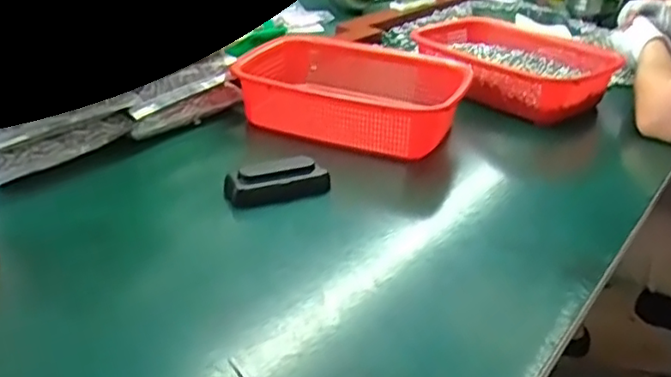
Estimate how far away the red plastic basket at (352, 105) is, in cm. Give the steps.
Opposite edges: (231, 73), (455, 115)
Actual size ≈ 29.9 cm
Apparent size = √((455 - 231)² + (115 - 73)²) = 228 px
Focal length ≈ 640 px
Depth = focal length · actual size / apparent size = 640 · 29.9 / 228 = 83.9 cm
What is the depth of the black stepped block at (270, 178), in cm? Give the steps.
Opposite edges: (223, 192), (329, 173)
Actual size ≈ 11.2 cm
Apparent size = √((329 - 223)² + (192 - 173)²) = 108 px
Depth = focal length · actual size / apparent size = 640 · 11.2 / 108 = 66.4 cm
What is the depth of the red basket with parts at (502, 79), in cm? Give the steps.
Opposite edges: (411, 35), (607, 88)
Actual size ≈ 31.2 cm
Apparent size = √((607 - 411)² + (88 - 35)²) = 203 px
Depth = focal length · actual size / apparent size = 640 · 31.2 / 203 = 98.4 cm
